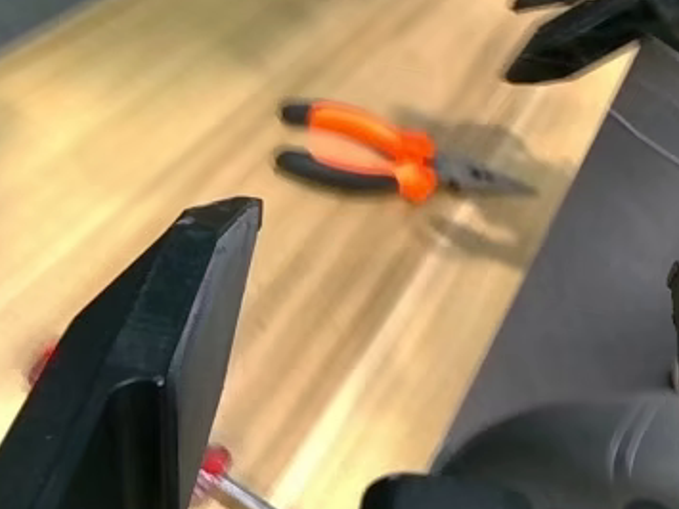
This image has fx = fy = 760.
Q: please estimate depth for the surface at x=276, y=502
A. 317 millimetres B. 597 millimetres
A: A.
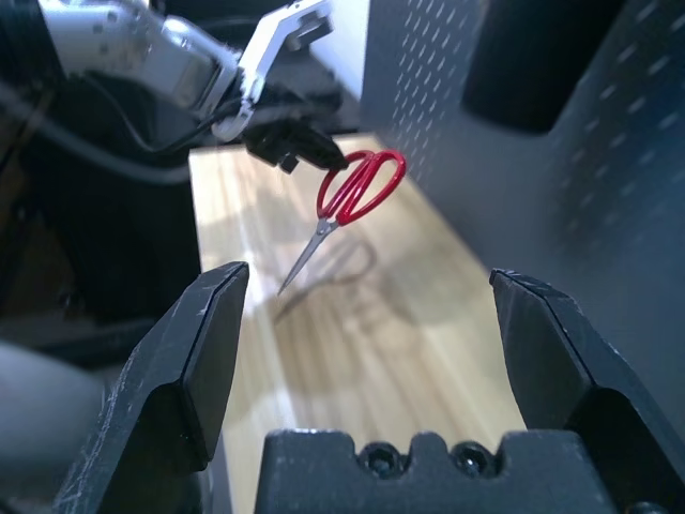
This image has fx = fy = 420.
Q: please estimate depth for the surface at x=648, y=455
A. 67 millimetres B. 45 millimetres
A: A.
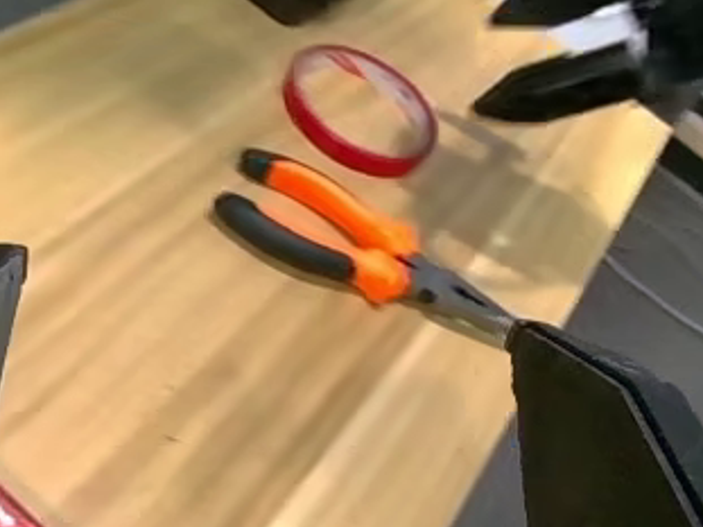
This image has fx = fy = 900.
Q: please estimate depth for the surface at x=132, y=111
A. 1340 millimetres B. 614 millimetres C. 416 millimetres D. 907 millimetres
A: C.
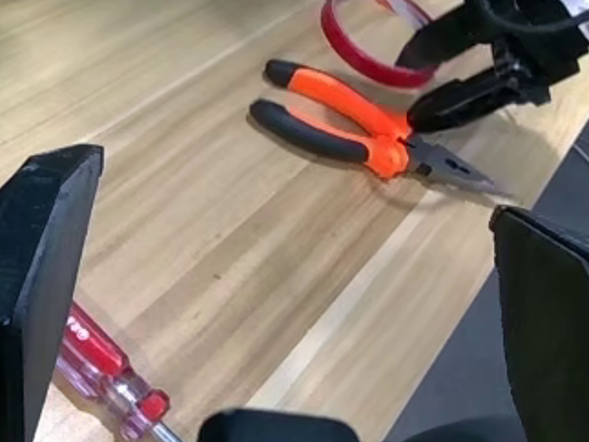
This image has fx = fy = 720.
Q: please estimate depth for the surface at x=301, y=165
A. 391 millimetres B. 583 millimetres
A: A.
